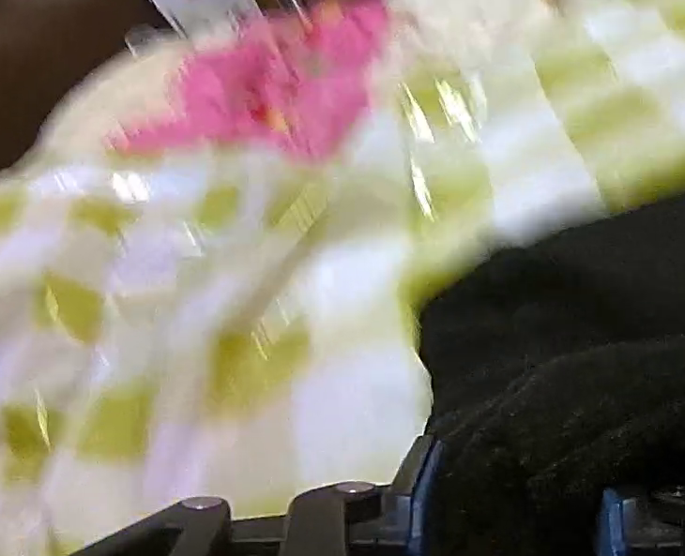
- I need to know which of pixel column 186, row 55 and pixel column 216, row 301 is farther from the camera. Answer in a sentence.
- Pixel column 186, row 55, it's more distant.
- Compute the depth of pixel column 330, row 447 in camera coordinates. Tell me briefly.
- Estimated at 29.5 cm.
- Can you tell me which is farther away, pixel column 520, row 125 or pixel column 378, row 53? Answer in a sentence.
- Pixel column 378, row 53 is further away.
